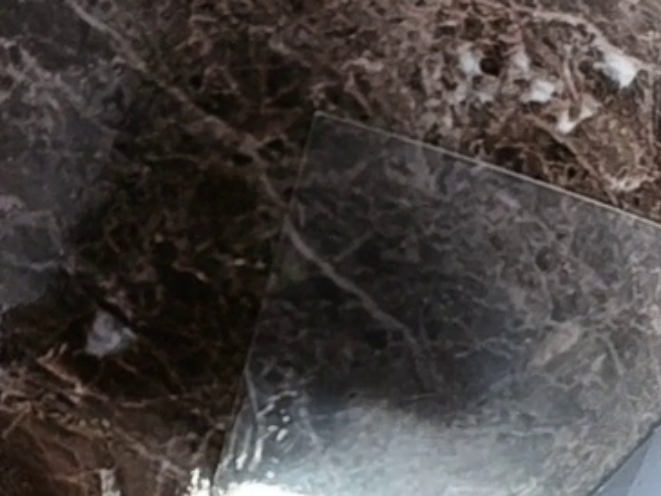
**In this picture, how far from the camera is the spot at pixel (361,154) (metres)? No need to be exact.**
roughly 0.10 m

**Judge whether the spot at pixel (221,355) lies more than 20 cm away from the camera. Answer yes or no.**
no

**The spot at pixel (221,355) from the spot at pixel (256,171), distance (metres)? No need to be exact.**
roughly 0.03 m

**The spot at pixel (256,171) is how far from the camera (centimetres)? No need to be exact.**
roughly 10 cm

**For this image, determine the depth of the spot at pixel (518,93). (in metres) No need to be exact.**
roughly 0.10 m

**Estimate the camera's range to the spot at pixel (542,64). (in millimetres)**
roughly 103 mm

